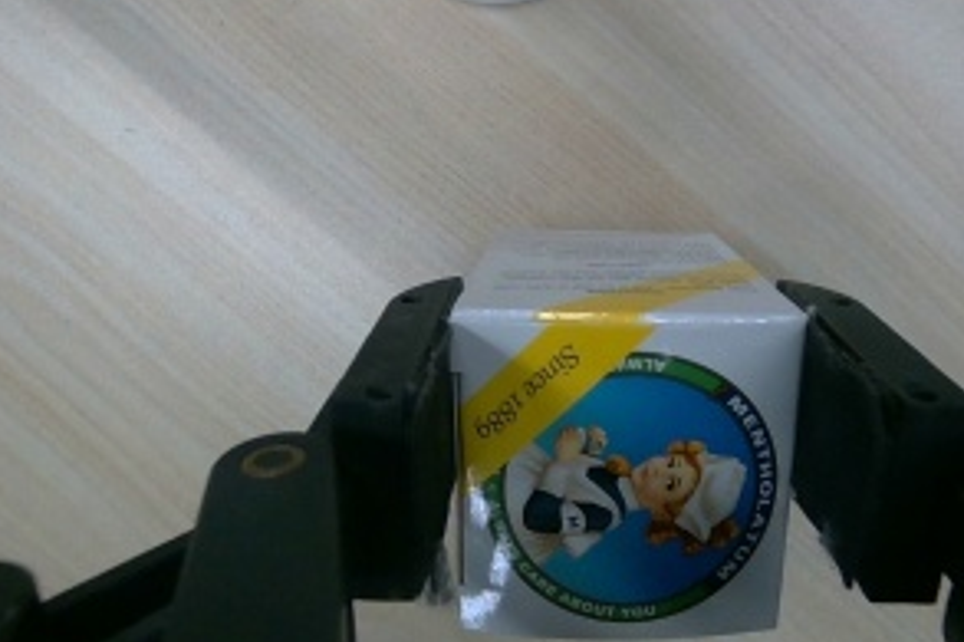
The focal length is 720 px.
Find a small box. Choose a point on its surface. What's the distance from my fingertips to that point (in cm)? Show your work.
Where the fingertips would meet: at (614, 334), depth ≈ 11.2 cm
Small box: at (630, 334), depth ≈ 7.8 cm
Ahead = object depth - fingertip depth = 7.8 - 11.2 = -3.4 cm
Right of the fingertips ≈ -0.1 cm
Down from the fingertips ≈ -0.2 cm
Total distance = √(ahead² + right² + down²) = √((-3.4)² + (-0.1)² + (-0.2)²) = 3.4 cm
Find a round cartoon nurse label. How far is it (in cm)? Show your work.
Position in the image: (633, 498)
Opposite edges: (537, 591), (751, 406)
Apparent size = √((751 - 537)² + (591 - 406)²) = 283 px
True size ≈ 3.2 cm
Depth = focal length × true size / apparent size = 720 × 3.2 / 283 = 8.1 cm
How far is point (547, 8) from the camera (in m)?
0.17
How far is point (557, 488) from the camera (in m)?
0.08
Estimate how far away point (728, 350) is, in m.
0.08
